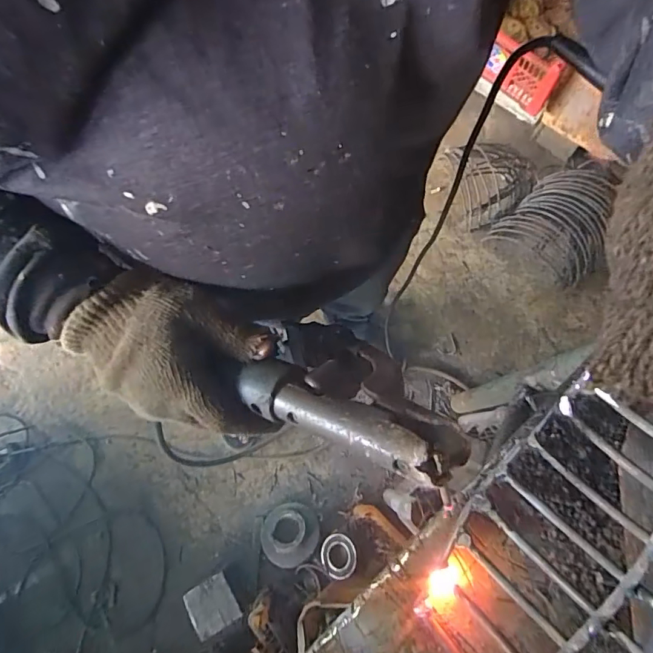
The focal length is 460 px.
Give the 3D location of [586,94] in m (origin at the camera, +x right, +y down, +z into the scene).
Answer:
(0.675, -0.603, 1.189)

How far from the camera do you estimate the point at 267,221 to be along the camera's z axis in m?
0.24

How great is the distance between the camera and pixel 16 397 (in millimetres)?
1198

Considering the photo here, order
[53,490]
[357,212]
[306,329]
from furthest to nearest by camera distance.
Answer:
[53,490]
[306,329]
[357,212]

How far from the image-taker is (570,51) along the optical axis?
29.4 centimetres

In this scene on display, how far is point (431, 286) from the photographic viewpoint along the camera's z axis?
4.109 feet

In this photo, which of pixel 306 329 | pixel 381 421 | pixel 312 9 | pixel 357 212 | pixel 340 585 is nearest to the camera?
pixel 312 9

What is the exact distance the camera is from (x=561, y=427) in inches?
10.87

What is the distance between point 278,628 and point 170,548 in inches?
12.34

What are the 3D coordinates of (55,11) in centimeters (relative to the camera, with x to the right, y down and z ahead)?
(-9.0, -10.4, 15.1)

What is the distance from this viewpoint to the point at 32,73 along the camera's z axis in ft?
0.55

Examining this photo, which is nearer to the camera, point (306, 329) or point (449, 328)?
point (306, 329)

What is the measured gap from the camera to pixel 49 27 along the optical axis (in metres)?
0.15

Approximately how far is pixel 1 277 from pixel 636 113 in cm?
33.6

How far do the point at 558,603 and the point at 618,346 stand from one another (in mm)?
250

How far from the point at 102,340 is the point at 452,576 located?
255 mm

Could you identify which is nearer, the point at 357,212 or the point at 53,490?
the point at 357,212

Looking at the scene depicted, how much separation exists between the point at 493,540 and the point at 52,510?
1168mm

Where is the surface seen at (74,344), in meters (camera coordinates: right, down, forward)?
(-0.166, 0.012, 0.300)

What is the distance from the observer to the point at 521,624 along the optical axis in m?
0.26

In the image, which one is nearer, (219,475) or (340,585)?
(340,585)

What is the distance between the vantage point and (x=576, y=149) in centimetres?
129.0

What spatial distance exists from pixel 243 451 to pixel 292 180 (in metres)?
0.98
